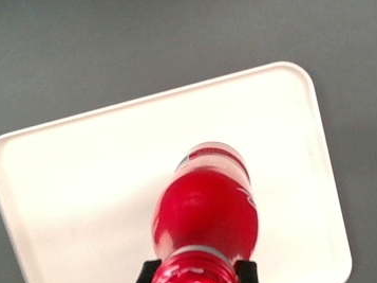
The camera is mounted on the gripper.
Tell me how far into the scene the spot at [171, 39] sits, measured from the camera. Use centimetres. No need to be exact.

Roughly 45 centimetres from the viewpoint.

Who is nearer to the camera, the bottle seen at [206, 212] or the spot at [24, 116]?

Looks like the bottle seen at [206, 212].

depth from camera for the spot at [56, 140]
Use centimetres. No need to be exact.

48 centimetres.

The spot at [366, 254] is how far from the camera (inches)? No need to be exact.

Its depth is about 18 inches.

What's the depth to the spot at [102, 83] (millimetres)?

The spot at [102, 83] sits about 462 millimetres away.

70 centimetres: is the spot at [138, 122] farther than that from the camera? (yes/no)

No

